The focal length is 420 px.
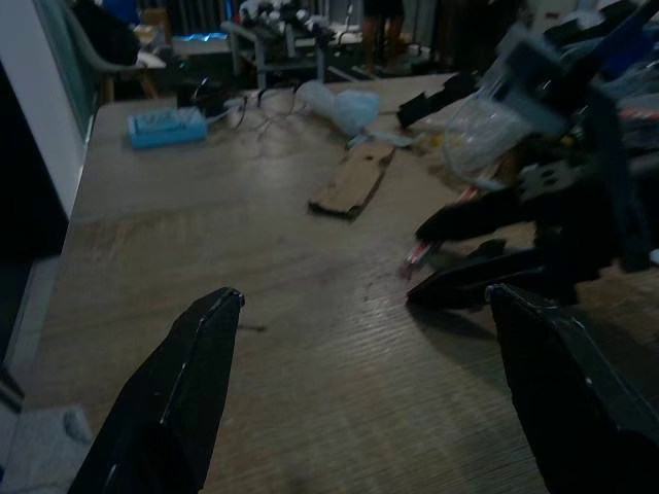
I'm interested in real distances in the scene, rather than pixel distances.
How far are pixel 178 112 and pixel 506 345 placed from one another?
440 millimetres

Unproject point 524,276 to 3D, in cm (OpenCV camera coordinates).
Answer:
(9.6, 1.6, 21.3)

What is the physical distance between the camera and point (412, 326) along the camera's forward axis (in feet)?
0.70

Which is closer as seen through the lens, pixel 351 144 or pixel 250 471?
pixel 250 471

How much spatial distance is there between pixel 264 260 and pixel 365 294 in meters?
0.07

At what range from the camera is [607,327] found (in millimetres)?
218

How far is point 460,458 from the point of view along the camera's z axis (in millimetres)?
157

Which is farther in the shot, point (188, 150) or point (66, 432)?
point (188, 150)

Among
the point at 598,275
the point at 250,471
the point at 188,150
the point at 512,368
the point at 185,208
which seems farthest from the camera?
the point at 188,150

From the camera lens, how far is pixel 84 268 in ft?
0.82

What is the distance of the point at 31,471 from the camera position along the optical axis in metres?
0.15

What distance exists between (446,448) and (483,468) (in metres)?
0.01

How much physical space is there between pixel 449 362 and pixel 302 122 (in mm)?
363

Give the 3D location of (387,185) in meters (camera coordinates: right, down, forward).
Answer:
(0.045, -0.049, 0.354)

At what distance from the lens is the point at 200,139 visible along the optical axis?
1.432 ft

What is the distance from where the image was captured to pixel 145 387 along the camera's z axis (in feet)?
0.23

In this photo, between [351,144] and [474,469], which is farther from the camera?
[351,144]

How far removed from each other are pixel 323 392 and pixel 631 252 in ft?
0.48

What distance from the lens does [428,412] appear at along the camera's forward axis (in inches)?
6.84

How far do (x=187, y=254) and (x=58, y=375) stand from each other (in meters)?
0.10

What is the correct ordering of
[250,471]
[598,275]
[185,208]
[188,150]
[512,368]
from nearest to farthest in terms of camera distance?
[512,368], [250,471], [598,275], [185,208], [188,150]

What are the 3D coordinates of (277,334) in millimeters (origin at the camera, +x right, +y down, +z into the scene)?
(-27, 44, 206)

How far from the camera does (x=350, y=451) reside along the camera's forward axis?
0.521 feet
